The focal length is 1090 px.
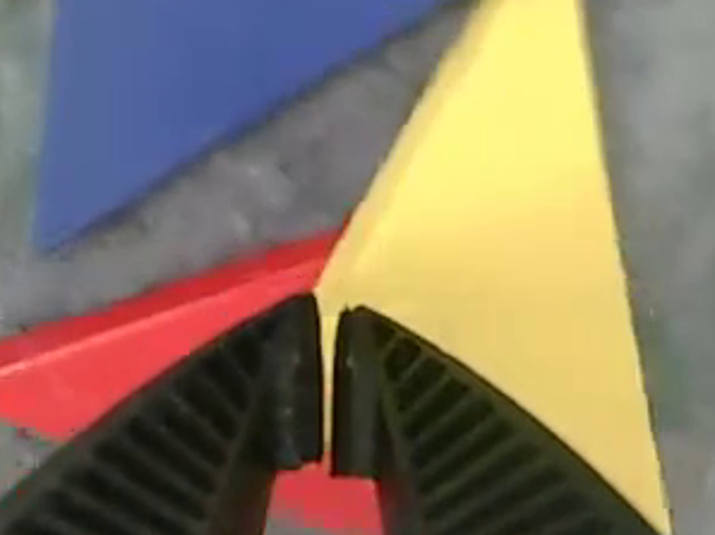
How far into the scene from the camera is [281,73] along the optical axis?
0.425 feet

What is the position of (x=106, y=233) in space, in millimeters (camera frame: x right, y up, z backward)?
(-34, 5, -149)

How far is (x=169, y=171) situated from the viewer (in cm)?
13.7

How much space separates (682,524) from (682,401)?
0.025m

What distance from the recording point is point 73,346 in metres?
0.147

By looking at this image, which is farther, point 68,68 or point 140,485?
point 68,68

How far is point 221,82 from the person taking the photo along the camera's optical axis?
129 mm

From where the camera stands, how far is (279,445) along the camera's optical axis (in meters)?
0.117

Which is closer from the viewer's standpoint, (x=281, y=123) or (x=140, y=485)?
(x=140, y=485)

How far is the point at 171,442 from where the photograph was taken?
10.3 centimetres

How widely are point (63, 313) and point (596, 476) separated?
3.30 inches

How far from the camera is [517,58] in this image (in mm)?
125

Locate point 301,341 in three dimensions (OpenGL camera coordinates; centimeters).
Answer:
(-0.6, -0.8, -11.9)

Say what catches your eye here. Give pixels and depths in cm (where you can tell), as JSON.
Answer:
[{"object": "yellow triangle", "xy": [514, 212]}, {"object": "dark blue triangle", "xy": [178, 46], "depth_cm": 12.7}]

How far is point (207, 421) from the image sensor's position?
107 millimetres

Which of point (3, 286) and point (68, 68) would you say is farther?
point (3, 286)
